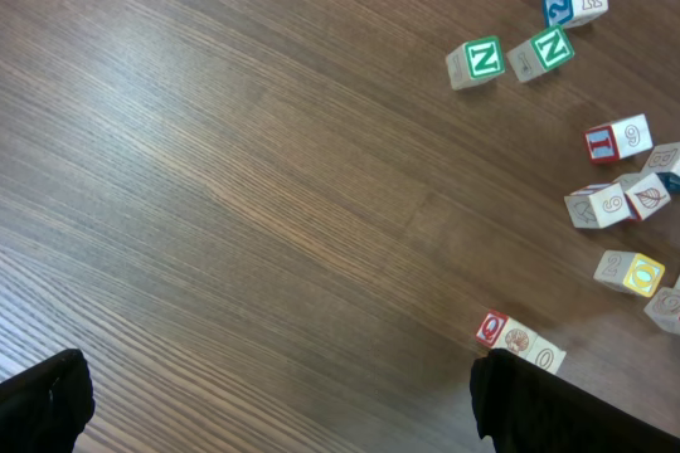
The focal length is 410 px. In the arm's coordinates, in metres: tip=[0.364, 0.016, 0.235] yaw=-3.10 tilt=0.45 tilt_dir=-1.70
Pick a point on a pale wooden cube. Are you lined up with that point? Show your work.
Pale wooden cube: pixel (598, 209)
Going straight down, the gripper lands at: (261, 263)
Error right in the image ≈ 0.276 m
Error up in the image ≈ 0.047 m
Image right, in the arm's axes = (cos(yaw), sin(yaw)) = (cos(-3.10), sin(-3.10)) = (-0.999, -0.042)
Image up, in the arm's axes = (-sin(yaw), cos(yaw)) = (0.042, -0.999)
Move = error right · image right + error up · image up = 0.276 · (-0.999, -0.042) + 0.047 · (0.042, -0.999) = (-0.274, -0.059) m
New position = tip + move = (0.364, 0.016) + (-0.274, -0.059) = (0.090, -0.043) m
Length of the move = √((-0.274)² + (-0.059)²) = 0.280 m
Lined up (within 0.02 m)? 0.280 ≥ 0.02, so no
